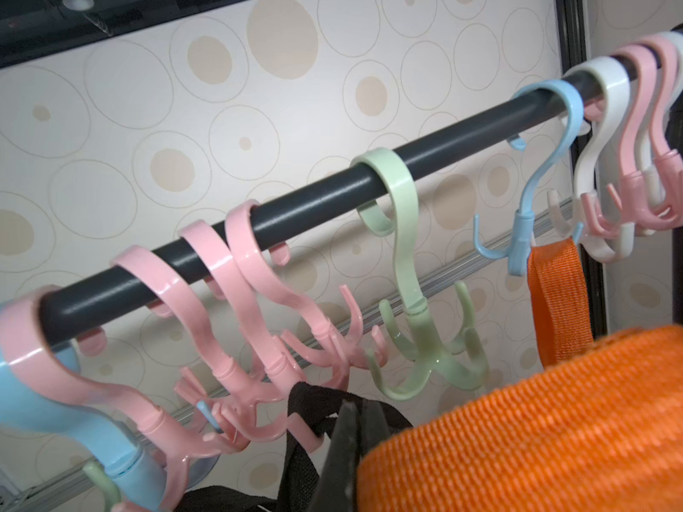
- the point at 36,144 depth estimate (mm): 397
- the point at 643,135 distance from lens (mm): 182
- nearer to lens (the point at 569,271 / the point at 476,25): point at 569,271
